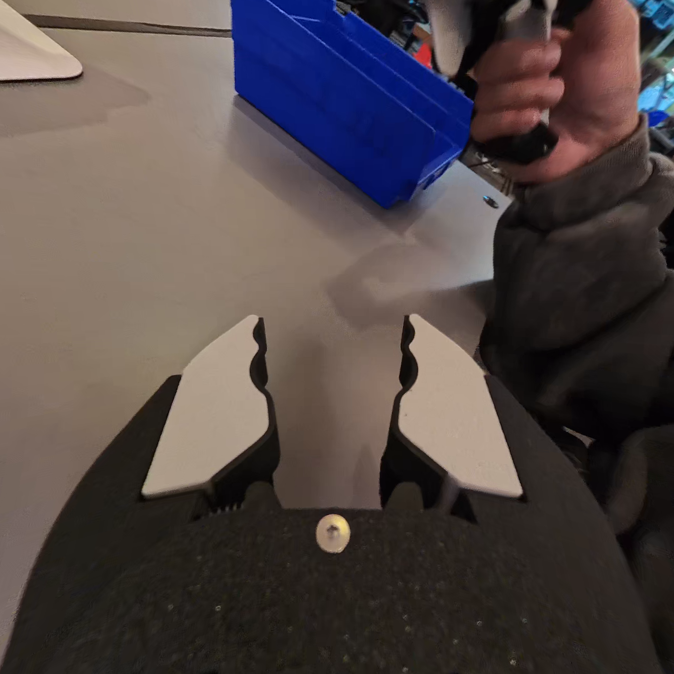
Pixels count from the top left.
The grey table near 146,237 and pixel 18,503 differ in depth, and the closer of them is pixel 18,503.
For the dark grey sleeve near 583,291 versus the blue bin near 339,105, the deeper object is the blue bin.
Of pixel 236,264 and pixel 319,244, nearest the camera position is pixel 236,264.
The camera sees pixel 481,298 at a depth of 13.7 in.
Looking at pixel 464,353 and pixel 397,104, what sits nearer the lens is pixel 464,353.
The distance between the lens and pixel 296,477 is 6.8 in.
